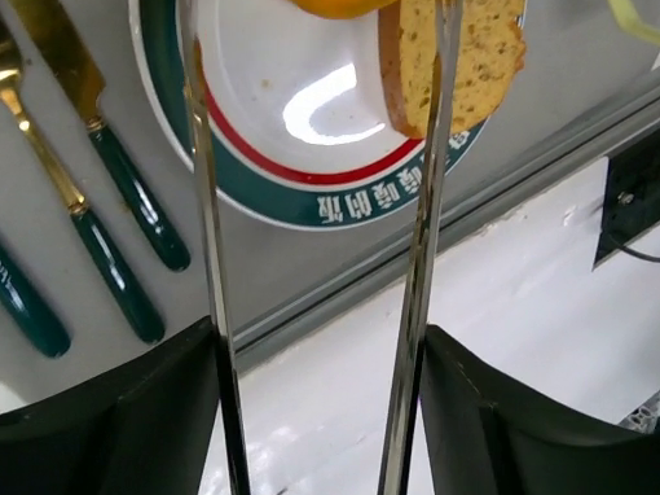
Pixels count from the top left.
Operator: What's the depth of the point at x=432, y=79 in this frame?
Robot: 10.1 inches
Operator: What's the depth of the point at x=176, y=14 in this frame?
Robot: 8.1 inches
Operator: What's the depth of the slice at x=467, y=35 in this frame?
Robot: 9.9 inches
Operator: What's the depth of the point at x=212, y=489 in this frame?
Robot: 14.6 inches
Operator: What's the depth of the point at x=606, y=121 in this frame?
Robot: 15.4 inches
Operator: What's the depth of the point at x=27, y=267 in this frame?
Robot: 9.1 inches
